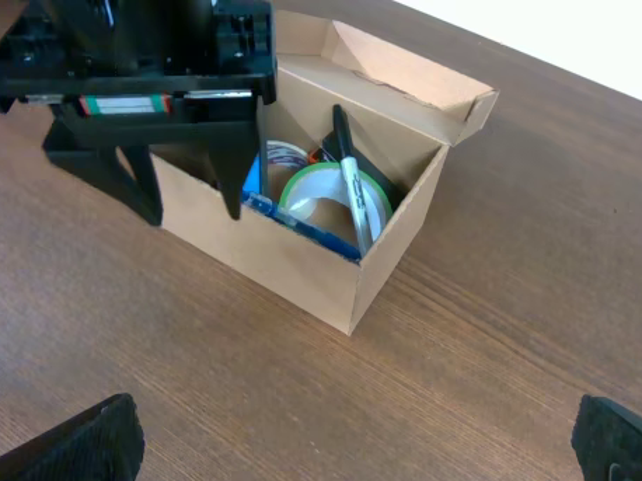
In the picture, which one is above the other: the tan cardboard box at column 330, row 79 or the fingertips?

The tan cardboard box at column 330, row 79

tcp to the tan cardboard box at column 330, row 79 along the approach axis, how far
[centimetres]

36.2 cm

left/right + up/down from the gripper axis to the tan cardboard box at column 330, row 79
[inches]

Left: 1.2 in, then up: 1.7 in

